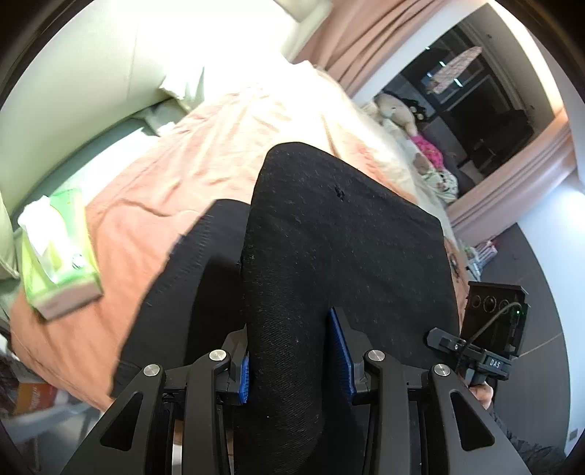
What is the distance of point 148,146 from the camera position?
0.966 feet

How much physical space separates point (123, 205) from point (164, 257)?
4.08 inches

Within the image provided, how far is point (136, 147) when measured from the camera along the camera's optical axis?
28.4 cm

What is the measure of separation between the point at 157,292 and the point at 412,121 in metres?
1.820

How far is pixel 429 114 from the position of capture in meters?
1.745

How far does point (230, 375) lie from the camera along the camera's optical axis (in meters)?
0.069

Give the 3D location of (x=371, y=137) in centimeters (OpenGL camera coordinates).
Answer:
(34.4, 50.6, -86.4)

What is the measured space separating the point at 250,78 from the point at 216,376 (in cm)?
47.8

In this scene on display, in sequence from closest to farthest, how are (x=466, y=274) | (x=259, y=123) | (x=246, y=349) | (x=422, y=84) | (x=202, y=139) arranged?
(x=246, y=349)
(x=202, y=139)
(x=259, y=123)
(x=466, y=274)
(x=422, y=84)

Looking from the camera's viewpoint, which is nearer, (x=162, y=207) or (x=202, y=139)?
(x=162, y=207)

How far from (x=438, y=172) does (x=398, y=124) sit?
1.838ft

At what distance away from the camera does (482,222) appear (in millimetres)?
1503

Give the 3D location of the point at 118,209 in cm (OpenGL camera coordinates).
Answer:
(-23.1, 5.6, -22.7)

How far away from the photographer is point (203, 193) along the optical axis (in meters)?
0.301

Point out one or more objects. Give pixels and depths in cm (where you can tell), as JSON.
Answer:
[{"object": "black pants", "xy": [347, 238]}, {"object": "orange-pink sheet", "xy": [219, 146], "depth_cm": 33.0}, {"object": "green tissue box", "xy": [55, 252]}]

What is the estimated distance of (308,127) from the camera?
0.456 metres

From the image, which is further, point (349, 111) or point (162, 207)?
point (349, 111)

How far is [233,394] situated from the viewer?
62 mm
